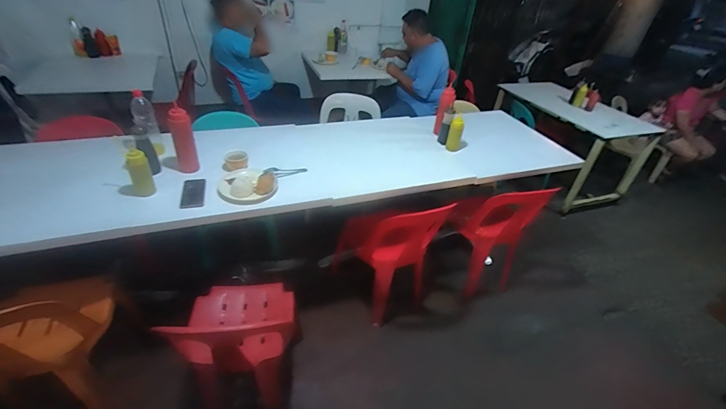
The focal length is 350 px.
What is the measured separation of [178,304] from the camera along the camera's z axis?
1.836m

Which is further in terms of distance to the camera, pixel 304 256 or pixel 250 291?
pixel 304 256

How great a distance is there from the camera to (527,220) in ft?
5.903

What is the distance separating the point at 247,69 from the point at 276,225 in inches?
49.40

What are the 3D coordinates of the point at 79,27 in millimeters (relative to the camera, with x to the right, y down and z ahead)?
(-1671, -1043, 2084)

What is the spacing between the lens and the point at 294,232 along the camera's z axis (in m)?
1.917

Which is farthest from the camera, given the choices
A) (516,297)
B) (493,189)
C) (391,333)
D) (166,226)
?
(493,189)

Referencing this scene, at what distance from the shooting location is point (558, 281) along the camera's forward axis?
2161 mm

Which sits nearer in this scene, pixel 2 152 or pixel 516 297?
pixel 2 152

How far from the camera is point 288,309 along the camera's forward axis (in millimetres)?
1403

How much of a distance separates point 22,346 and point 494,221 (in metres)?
1.912

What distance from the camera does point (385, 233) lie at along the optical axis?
151.4cm

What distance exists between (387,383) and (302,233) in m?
0.855

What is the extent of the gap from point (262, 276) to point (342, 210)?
583 millimetres

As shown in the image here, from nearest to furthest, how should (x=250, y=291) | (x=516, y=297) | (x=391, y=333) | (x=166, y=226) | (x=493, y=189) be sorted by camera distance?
(x=166, y=226) < (x=250, y=291) < (x=391, y=333) < (x=516, y=297) < (x=493, y=189)

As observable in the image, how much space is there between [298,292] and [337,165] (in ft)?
2.499

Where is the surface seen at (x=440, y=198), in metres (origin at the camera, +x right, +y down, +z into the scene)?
(0.428, -0.032, 1.960)

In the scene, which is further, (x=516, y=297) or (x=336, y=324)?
(x=516, y=297)

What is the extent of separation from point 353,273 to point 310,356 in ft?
1.562

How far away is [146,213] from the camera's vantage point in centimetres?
118.0

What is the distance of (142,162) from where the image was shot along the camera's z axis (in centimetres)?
121.9

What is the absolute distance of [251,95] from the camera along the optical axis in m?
2.620

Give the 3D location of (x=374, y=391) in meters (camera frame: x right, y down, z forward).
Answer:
(0.051, 0.816, 1.541)
